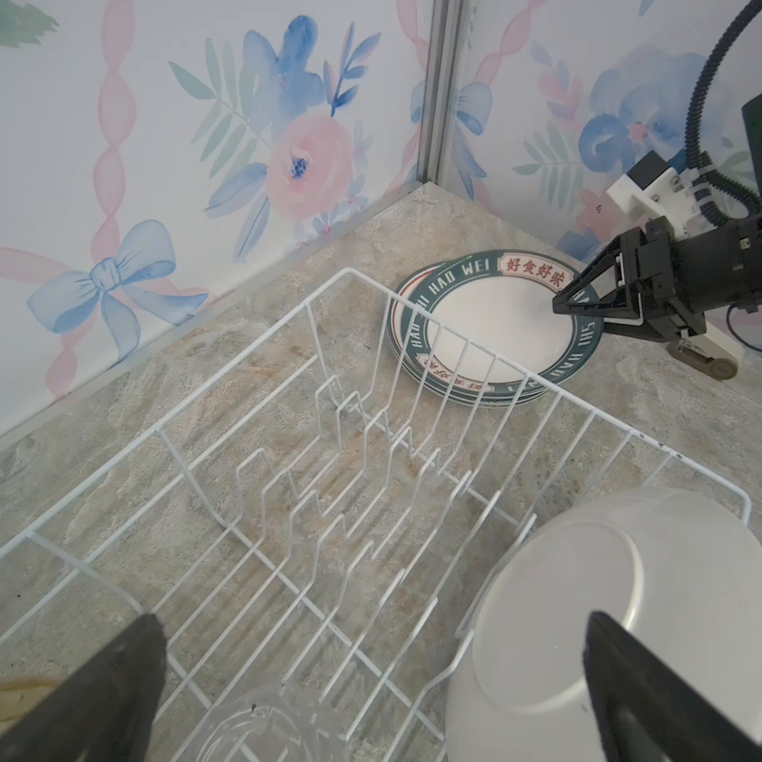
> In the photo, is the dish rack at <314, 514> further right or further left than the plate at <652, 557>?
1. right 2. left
2
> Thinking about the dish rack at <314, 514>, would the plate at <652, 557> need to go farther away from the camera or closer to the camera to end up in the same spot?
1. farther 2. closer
1
